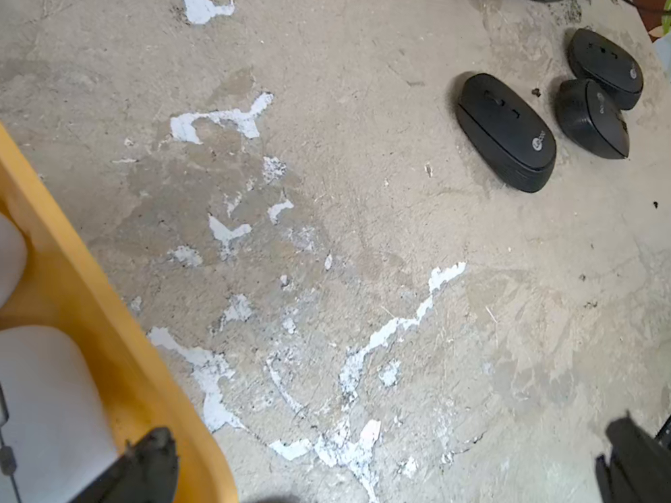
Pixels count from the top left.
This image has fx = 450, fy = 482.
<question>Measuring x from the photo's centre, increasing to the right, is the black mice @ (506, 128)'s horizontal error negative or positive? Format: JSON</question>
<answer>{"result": "positive"}</answer>
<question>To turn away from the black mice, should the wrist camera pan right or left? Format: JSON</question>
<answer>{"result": "left"}</answer>
